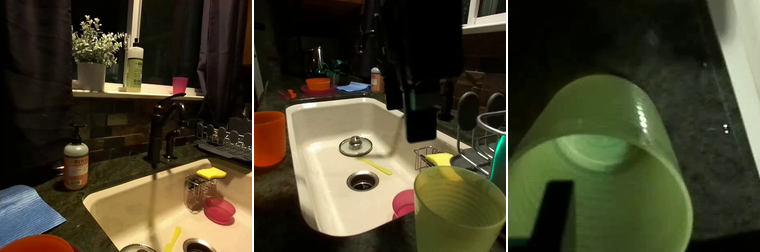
Input: Judging from the image, how far is point column 668, row 189 from point column 616, row 114?
A) 8.0 cm B) 4.1 cm
Output: B)
Input: Compute the norm of the vector from point column 557, row 54 to point column 591, row 57.
Output: 1.6 cm
Input: So how far away from us is point column 635, row 194 in this picture?
A) 27.3 cm B) 15.2 cm
Output: A)
